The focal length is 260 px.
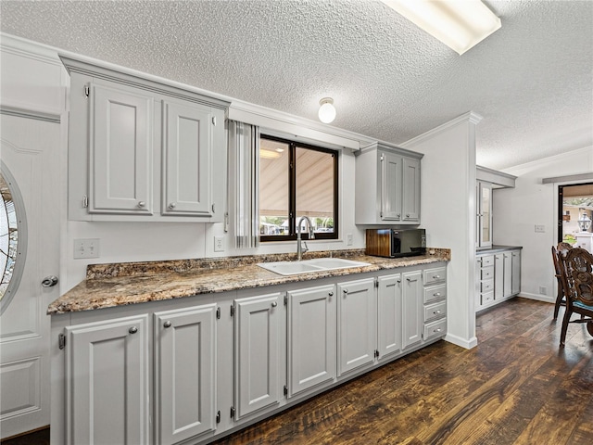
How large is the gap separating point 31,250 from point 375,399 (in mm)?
2481

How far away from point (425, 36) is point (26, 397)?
130 inches

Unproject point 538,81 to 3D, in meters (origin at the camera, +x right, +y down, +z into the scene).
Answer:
(2.08, -1.21, 2.24)

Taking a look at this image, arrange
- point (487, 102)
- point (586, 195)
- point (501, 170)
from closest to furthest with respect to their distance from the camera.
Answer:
1. point (487, 102)
2. point (586, 195)
3. point (501, 170)

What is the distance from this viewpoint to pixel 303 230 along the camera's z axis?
2.68 m

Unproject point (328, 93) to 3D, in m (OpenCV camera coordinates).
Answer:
(0.27, -1.08, 2.18)

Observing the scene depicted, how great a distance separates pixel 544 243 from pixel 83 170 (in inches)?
243

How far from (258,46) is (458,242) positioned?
262 cm

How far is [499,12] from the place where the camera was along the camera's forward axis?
1.54m

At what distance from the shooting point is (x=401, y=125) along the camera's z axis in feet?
9.46

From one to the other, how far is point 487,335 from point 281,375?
273 cm

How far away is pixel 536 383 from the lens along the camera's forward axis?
2.11m

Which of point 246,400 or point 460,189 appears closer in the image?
point 246,400

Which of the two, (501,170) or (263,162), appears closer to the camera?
(263,162)

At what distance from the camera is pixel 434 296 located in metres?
2.73

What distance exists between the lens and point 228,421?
1.54m

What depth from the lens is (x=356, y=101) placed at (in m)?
2.33

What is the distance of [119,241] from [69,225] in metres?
0.28

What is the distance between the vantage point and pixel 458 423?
168 cm

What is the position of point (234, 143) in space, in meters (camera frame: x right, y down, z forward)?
(-0.51, -0.65, 2.15)

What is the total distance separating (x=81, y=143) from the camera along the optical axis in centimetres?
142

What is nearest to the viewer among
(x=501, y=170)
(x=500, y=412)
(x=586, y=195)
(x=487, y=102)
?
(x=500, y=412)

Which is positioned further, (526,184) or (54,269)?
(526,184)
